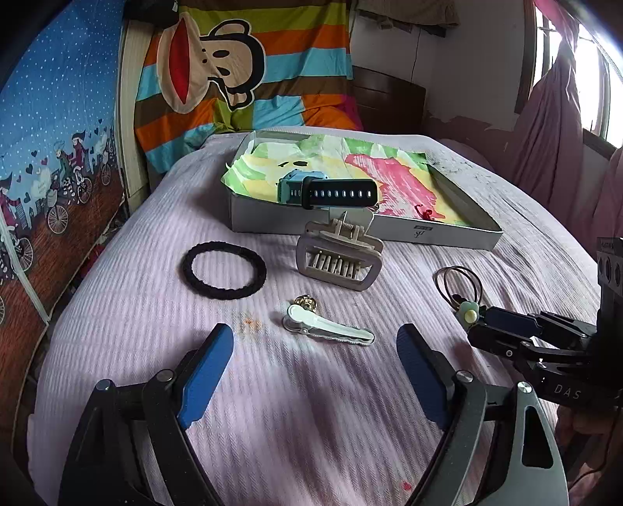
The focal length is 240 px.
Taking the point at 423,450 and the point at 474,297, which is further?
the point at 474,297

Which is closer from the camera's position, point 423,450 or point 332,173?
point 423,450

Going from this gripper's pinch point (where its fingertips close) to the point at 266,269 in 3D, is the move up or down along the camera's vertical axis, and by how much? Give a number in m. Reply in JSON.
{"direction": "up", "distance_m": 0.030}

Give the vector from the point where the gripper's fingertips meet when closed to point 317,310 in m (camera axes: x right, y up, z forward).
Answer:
(0.003, 0.003, 0.025)

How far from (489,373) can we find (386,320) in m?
0.10

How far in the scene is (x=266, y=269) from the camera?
16.4 centimetres

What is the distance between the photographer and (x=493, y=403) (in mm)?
53

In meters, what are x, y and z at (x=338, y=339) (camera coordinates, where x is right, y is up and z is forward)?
(0.016, -0.047, 0.139)

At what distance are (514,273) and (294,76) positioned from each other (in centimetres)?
145.0

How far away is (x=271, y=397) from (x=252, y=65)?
157.1 centimetres

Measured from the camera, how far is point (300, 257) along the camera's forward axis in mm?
175

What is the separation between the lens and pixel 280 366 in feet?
0.39

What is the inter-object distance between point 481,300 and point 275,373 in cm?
21.0

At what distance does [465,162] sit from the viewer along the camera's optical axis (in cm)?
49.4

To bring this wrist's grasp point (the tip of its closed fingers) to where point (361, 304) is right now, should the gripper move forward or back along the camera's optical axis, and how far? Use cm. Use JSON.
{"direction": "forward", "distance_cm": 3.6}

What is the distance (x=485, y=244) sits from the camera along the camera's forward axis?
0.850 ft

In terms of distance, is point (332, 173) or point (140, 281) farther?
point (332, 173)

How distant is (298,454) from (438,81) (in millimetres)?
2142

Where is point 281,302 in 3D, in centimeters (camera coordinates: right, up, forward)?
(-2.0, -2.6, 15.2)

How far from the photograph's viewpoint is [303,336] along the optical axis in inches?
5.36

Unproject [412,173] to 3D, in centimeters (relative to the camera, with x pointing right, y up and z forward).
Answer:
(18.6, 16.6, 39.7)

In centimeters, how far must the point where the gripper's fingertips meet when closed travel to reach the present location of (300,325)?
1.0

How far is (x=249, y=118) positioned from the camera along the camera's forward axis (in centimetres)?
104.9

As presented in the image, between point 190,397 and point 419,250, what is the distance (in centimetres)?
23.8

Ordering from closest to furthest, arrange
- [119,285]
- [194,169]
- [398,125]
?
1. [119,285]
2. [194,169]
3. [398,125]

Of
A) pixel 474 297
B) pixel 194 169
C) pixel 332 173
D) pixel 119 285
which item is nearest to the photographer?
pixel 119 285

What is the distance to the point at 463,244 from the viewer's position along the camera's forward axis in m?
0.25
